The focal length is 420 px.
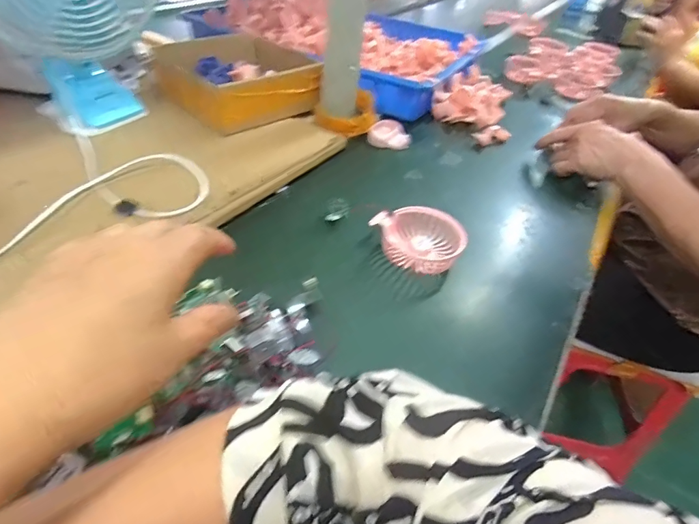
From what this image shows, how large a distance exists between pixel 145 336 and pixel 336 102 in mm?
537

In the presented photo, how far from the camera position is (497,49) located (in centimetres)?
94.4

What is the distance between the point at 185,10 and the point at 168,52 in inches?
10.45

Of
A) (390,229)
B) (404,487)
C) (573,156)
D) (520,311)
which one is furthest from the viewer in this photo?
(520,311)

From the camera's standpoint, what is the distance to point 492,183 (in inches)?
29.24

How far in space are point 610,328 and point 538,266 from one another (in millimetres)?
249

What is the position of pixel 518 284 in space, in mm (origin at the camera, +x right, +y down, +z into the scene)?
(306, 40, 758)

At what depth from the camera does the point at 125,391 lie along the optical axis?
160mm

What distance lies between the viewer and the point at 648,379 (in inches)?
29.39

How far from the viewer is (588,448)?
87.4cm

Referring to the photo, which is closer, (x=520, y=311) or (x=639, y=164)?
(x=639, y=164)

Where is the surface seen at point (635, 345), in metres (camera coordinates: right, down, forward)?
(0.559, 0.163, 0.822)

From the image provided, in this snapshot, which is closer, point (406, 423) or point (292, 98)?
point (406, 423)

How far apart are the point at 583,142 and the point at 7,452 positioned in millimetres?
674

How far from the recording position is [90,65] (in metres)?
0.54

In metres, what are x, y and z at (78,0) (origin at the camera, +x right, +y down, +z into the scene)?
(-0.278, -0.268, 0.420)

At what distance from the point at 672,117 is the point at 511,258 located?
32.2 centimetres

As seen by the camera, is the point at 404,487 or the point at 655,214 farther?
the point at 655,214

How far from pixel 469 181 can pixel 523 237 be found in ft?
0.45

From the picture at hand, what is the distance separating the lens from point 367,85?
0.69m

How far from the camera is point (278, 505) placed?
7.21 inches

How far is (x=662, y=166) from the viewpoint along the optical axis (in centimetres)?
55.1

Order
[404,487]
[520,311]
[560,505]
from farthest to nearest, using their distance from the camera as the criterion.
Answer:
1. [520,311]
2. [404,487]
3. [560,505]
